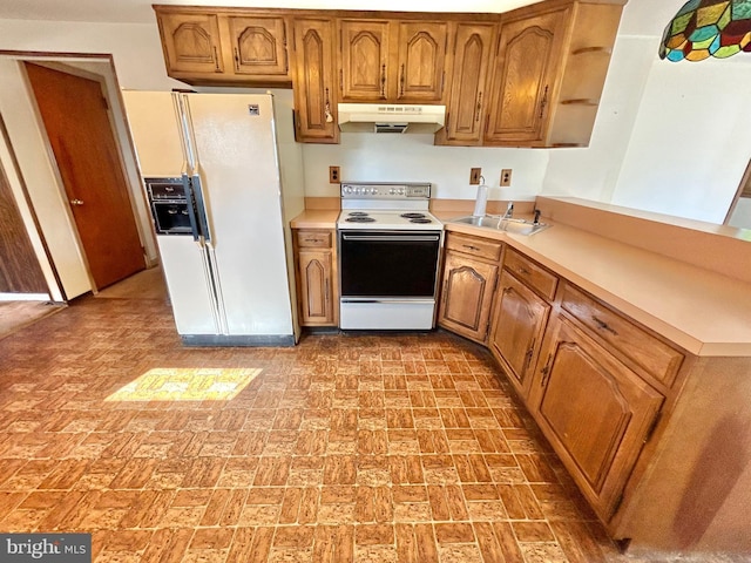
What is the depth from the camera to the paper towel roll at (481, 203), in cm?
254.9
